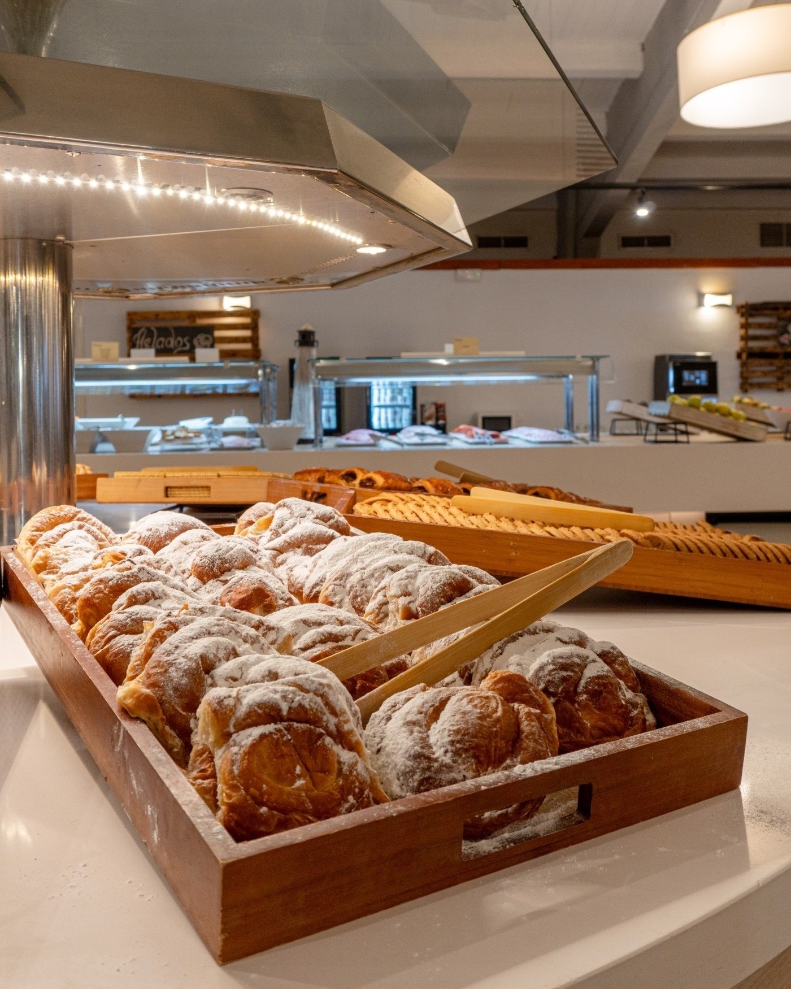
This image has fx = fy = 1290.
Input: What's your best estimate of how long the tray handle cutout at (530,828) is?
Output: 9.3 centimetres
